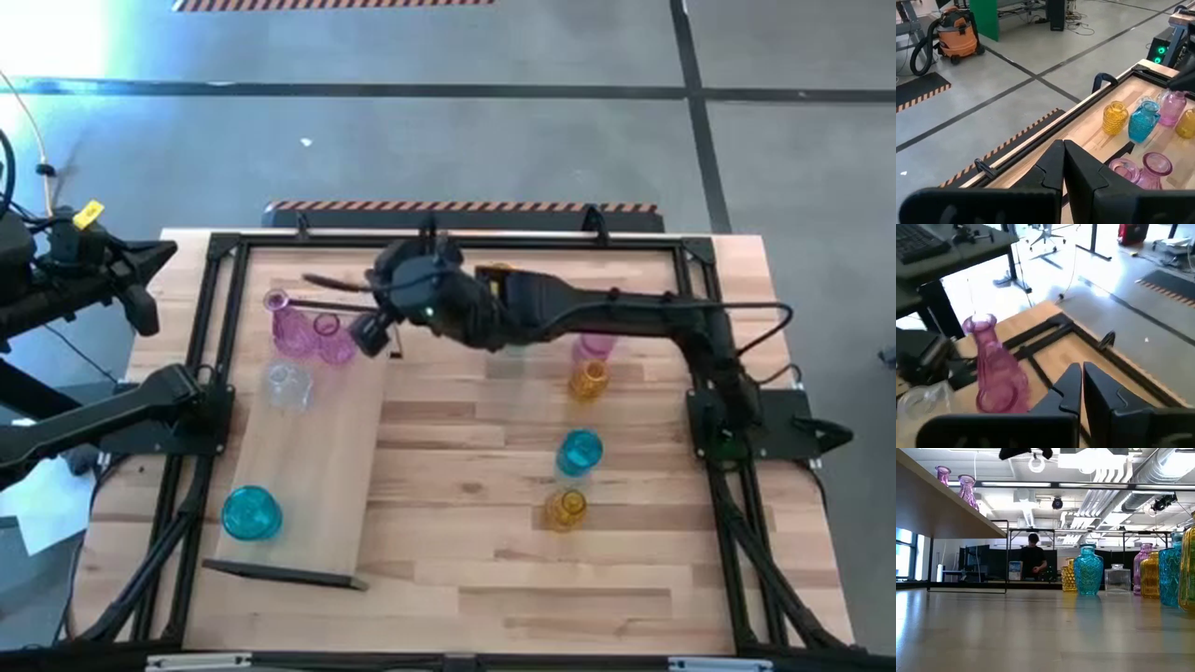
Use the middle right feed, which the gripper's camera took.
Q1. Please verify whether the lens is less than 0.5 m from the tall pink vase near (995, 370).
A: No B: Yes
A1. B

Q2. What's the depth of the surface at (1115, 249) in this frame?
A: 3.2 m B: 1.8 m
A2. A

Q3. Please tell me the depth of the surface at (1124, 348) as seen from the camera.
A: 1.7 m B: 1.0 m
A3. A

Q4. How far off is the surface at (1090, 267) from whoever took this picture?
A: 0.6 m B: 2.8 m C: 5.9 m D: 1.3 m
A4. B

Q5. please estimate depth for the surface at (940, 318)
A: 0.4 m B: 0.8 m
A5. B

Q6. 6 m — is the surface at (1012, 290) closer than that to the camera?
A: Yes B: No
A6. A

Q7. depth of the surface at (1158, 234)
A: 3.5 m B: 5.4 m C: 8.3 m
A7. A

